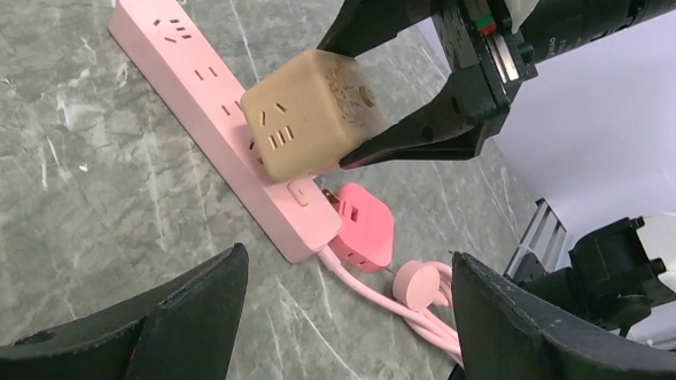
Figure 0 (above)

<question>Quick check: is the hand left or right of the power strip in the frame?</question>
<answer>right</answer>
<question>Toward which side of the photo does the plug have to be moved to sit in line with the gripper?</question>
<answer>right</answer>
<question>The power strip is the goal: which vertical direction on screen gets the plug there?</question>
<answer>up</answer>
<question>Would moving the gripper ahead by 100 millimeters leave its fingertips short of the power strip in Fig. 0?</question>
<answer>Yes</answer>
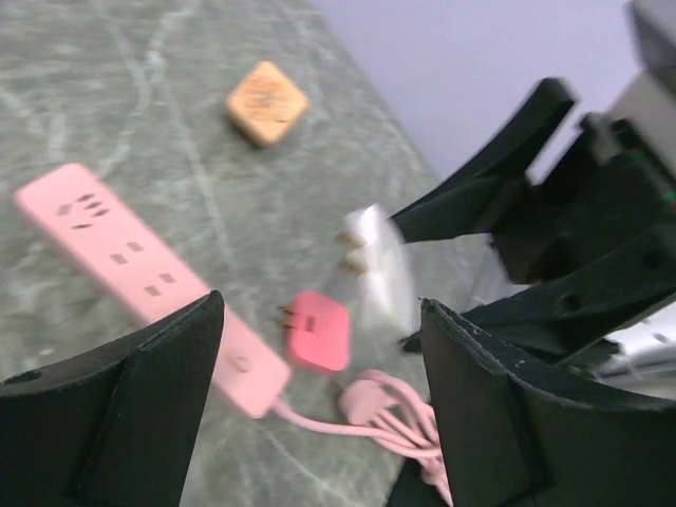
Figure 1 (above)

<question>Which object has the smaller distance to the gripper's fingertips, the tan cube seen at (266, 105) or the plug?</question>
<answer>plug</answer>
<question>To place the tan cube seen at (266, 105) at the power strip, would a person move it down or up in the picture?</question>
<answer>down</answer>
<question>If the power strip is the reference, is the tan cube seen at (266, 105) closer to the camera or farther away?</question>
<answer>farther</answer>
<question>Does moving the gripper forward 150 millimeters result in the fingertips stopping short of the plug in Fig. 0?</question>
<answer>No</answer>
